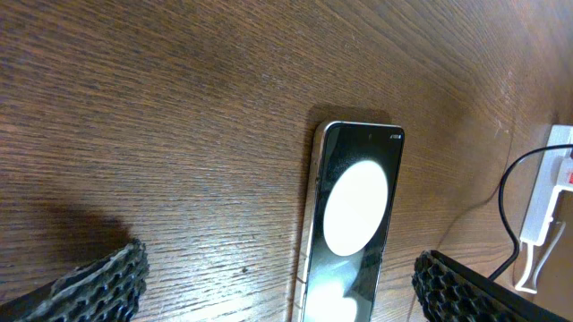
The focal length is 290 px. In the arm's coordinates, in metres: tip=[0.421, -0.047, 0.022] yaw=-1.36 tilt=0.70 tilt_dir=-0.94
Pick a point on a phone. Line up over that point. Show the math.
Phone: at (356, 148)
Going straight down, the gripper lands at: (231, 227)
Offset right in the image ≈ 0.069 m
Offset up in the image ≈ 0.029 m
Image right, in the arm's axes = (cos(yaw), sin(yaw)) = (cos(-1.36), sin(-1.36)) = (0.209, -0.978)
Image up, in the arm's axes = (-sin(yaw), cos(yaw)) = (0.978, 0.209)
Move = offset right × image right + offset up × image up = 0.069 × (0.209, -0.978) + 0.029 × (0.978, 0.209) = (0.043, -0.061) m
New position = tip + move = (0.421, -0.047) + (0.043, -0.061) = (0.464, -0.108) m
Length of the move = √(0.043² + (-0.061)²) = 0.075 m
Lined up before moving (within 0.02 m)? 0.075 ≥ 0.02, so no
